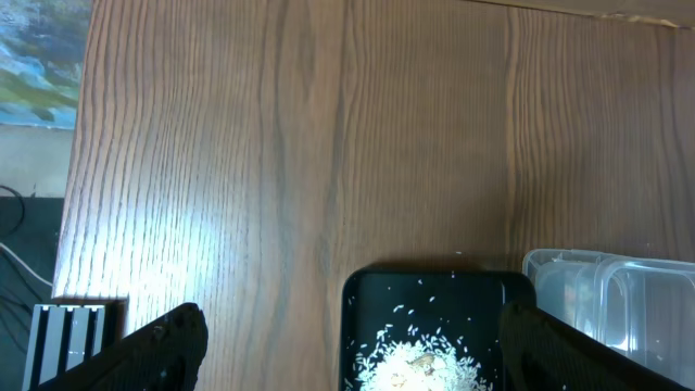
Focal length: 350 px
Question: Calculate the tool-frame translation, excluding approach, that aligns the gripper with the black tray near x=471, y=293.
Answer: 12.8 cm to the right, 18.2 cm down

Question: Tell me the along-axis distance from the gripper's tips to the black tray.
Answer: 21.7 cm

